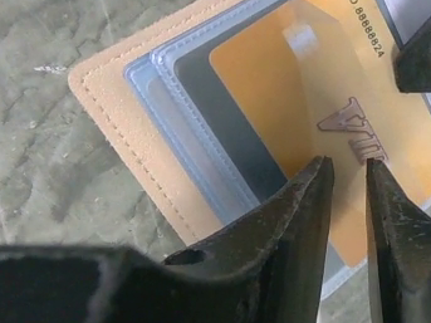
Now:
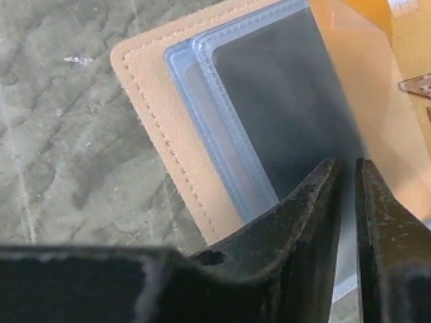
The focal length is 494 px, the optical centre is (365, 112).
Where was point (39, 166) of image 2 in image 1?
[14, 181]
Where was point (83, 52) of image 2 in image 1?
[55, 60]
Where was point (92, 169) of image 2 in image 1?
[71, 180]
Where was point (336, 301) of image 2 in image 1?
[325, 297]
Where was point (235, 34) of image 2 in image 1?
[212, 35]
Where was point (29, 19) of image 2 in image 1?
out of view
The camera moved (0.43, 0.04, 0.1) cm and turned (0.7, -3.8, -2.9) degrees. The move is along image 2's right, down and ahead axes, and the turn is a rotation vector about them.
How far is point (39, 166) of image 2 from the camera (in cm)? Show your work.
Match in image 1: (14, 181)
Lens distortion: too large to triangulate
Depth by eye ≈ 13.0 cm
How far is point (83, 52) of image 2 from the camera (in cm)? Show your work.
Match in image 1: (55, 60)
Lens distortion: too large to triangulate
Depth by eye ≈ 13.0 cm
